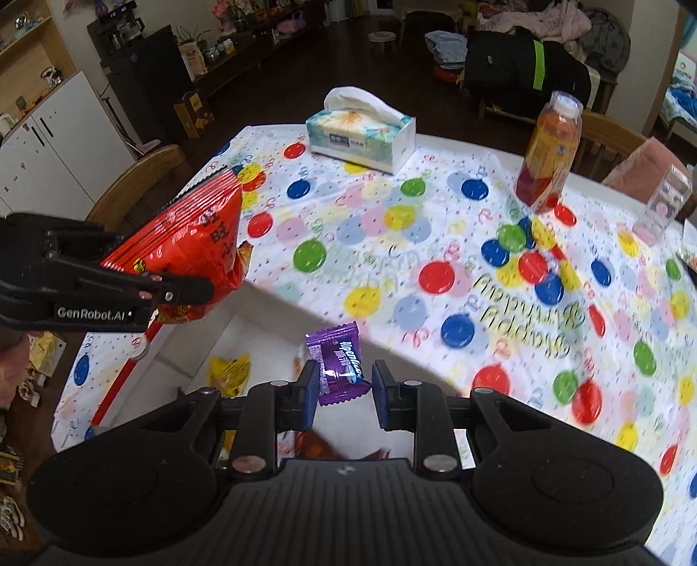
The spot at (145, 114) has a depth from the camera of 173.7 cm.
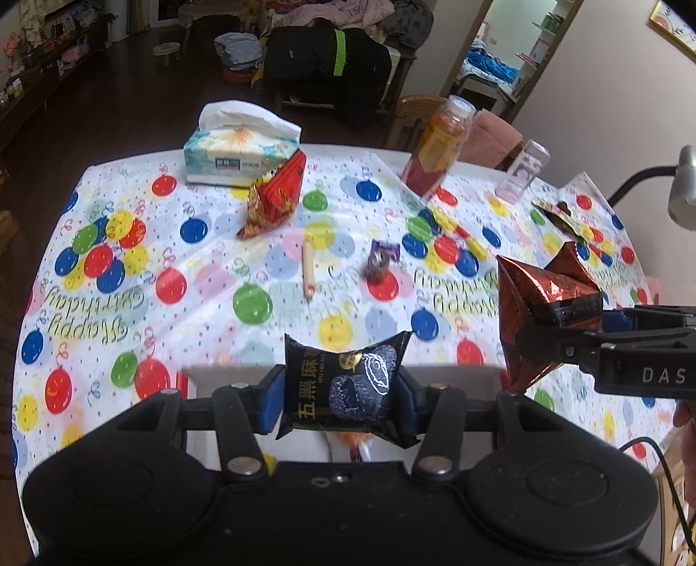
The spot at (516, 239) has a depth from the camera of 54.8 cm.
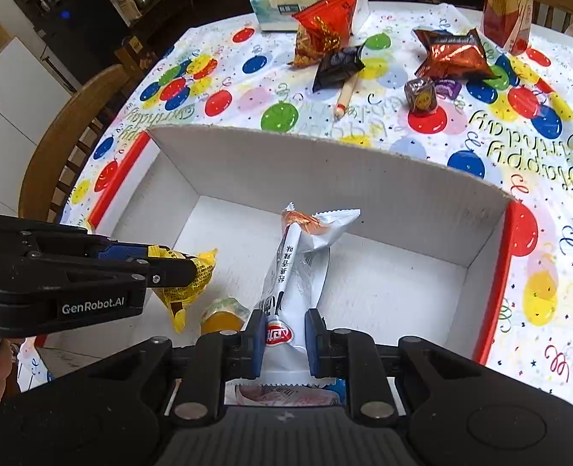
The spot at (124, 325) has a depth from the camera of 27.5 cm.
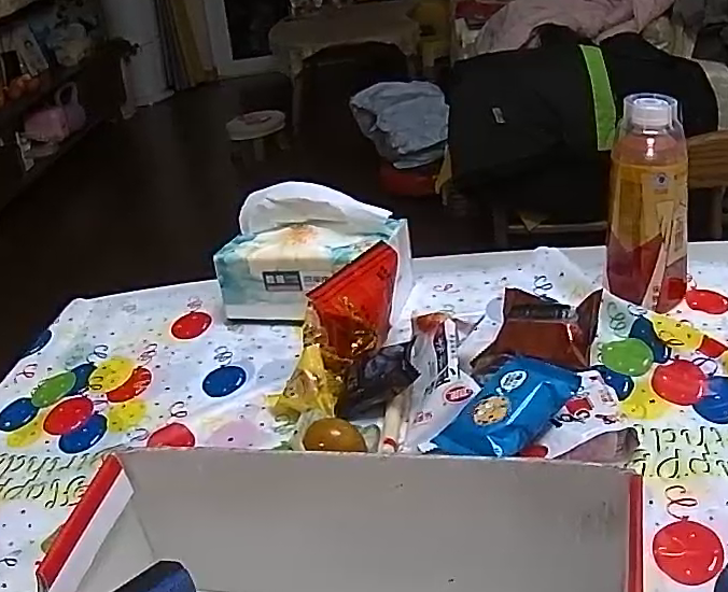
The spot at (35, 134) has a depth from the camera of 368.9 cm.
